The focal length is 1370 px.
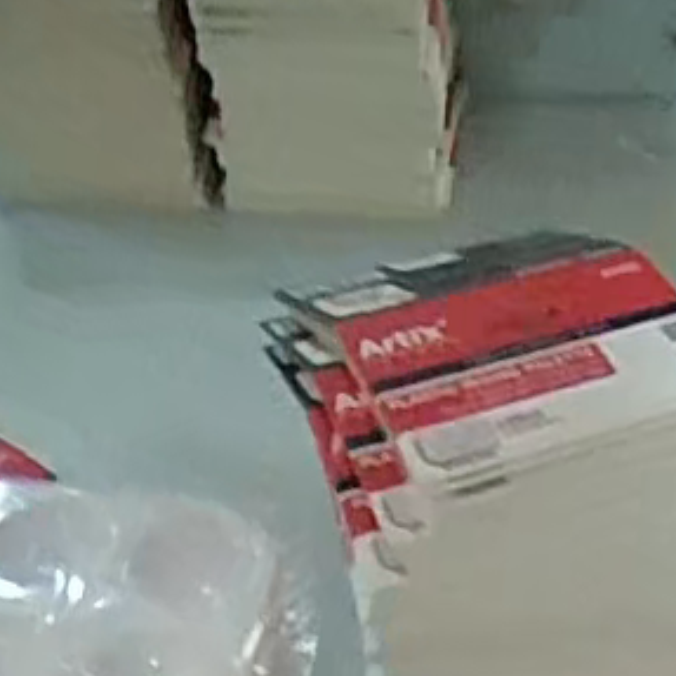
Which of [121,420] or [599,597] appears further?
[121,420]

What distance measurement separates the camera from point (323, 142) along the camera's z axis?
0.647 meters

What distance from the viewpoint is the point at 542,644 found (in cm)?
37.7

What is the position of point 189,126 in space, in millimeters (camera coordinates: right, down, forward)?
(-69, -99, 666)

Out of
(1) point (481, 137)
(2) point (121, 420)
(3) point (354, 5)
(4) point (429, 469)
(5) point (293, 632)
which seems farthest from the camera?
(1) point (481, 137)

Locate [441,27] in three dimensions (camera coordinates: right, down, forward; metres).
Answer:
(0.049, -0.145, 0.665)

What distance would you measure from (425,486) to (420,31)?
0.339m

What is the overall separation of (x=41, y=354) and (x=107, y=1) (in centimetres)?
16.5

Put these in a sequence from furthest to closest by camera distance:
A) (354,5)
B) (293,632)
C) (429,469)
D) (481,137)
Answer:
(481,137) → (354,5) → (293,632) → (429,469)

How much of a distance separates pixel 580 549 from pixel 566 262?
9.1cm

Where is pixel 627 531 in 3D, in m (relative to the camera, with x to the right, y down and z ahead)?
(0.080, 0.053, 0.374)

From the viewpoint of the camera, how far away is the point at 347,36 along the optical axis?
0.634 metres

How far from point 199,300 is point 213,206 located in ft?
0.309

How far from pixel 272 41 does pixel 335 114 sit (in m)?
0.045

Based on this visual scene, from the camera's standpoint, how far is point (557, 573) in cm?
37.2

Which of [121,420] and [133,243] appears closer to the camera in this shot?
[121,420]

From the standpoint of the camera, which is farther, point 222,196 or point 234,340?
point 222,196

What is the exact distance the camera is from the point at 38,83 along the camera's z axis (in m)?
0.663

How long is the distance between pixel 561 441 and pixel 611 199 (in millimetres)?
389

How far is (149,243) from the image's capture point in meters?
0.655

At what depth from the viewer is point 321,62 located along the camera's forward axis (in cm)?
63.6

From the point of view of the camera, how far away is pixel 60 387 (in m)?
0.580

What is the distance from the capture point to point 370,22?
0.632m
